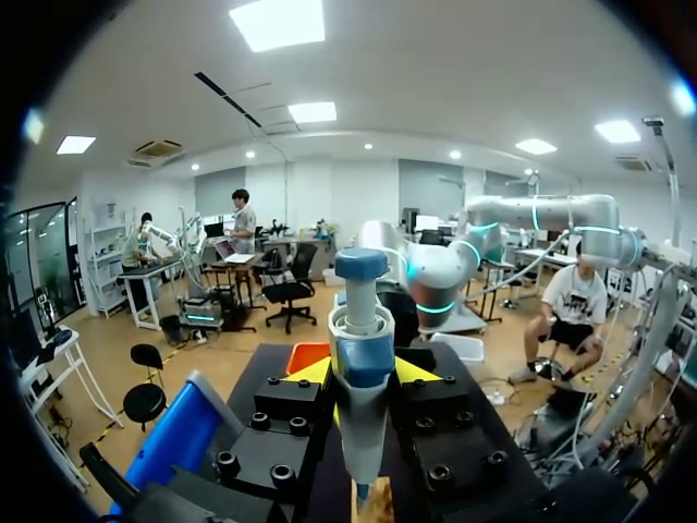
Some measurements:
Distance of point (x=492, y=354) from the lens?
A. 1.83 meters
B. 3.64 meters
C. 5.14 meters
D. 2.58 meters
A
Distance between point (x=376, y=209) and point (x=244, y=342) please
A. 4.11 meters
B. 1.01 meters
C. 2.04 meters
D. 8.29 meters
A
how far point (x=349, y=162) from point (x=467, y=312)
A. 1.51 meters
B. 0.92 meters
C. 2.49 meters
D. 4.10 meters
D
Looking at this photo, is point (x=376, y=209) farther from the camera than point (x=467, y=312)?
A. No
B. Yes
B
Is the distance from the camera to point (x=228, y=252) smaller than the distance from the camera to point (x=244, y=342)?
A. Yes
B. No
B
What distance separates point (x=285, y=356) from point (x=492, y=354)?
A. 7.60 meters
B. 0.98 meters
C. 3.84 meters
D. 1.94 meters
D
In terms of depth, which comes first from the camera: point (x=285, y=356) or point (x=349, y=162)?
A. point (x=349, y=162)
B. point (x=285, y=356)
B
